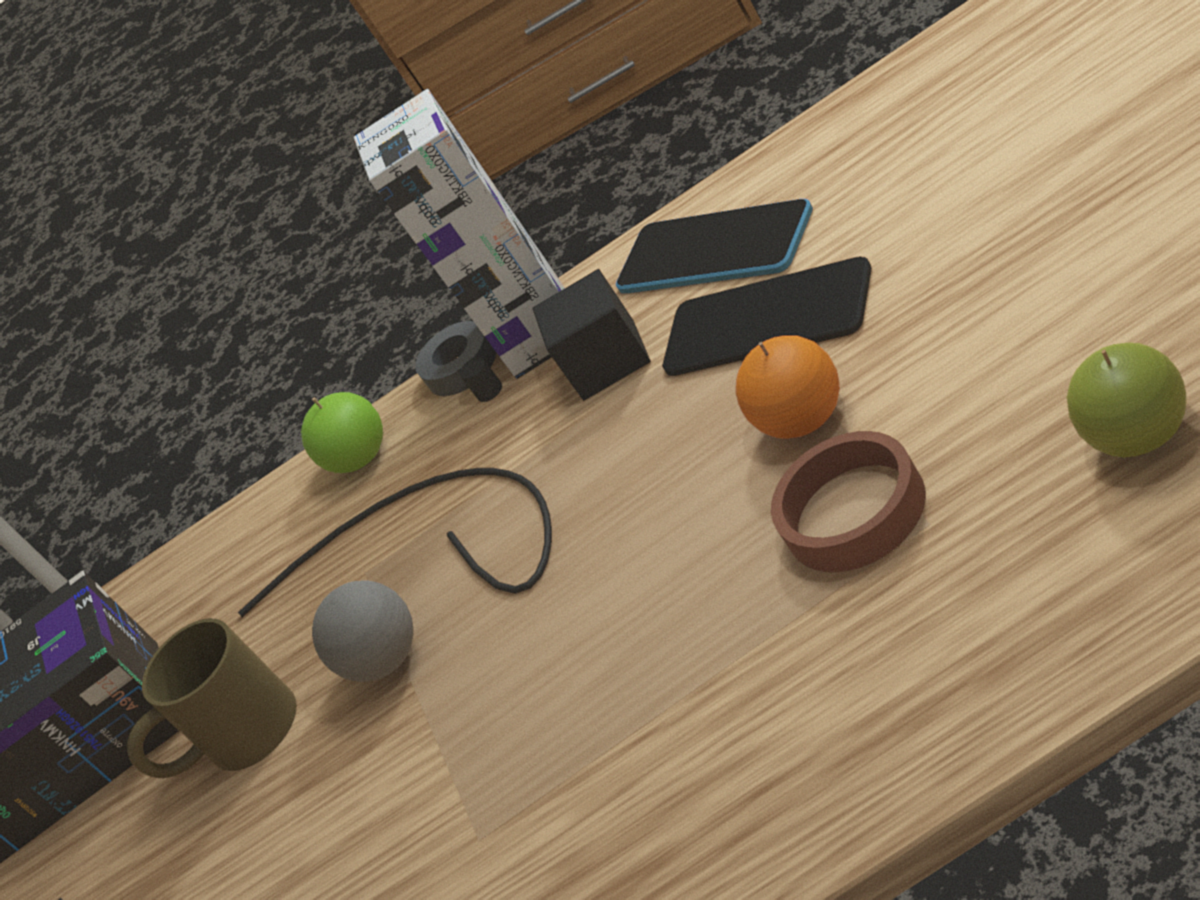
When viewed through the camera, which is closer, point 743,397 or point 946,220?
point 743,397

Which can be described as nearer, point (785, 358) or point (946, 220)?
point (785, 358)

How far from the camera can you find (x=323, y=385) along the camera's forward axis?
3209 mm

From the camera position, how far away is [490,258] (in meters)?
1.391

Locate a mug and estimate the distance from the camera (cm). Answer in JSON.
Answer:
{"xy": [219, 708], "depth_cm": 126.8}

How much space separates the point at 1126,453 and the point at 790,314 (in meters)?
0.313

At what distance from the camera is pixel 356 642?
1.252m

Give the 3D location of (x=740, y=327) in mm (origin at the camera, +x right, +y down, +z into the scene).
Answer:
(98, -85, 1349)

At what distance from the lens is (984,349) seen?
4.019 feet

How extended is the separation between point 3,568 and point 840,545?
97.35 inches

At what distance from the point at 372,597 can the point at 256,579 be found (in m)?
0.212

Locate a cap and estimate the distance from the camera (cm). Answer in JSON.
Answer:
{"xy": [481, 379], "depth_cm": 144.1}

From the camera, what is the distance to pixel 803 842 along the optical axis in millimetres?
1033

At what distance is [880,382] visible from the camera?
1252mm

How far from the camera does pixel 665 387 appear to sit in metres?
1.359

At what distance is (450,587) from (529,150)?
6.970 ft

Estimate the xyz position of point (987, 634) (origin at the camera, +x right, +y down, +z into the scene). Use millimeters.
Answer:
(213, 101, 1068)

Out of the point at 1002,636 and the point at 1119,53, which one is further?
the point at 1119,53

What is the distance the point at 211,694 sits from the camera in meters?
1.261
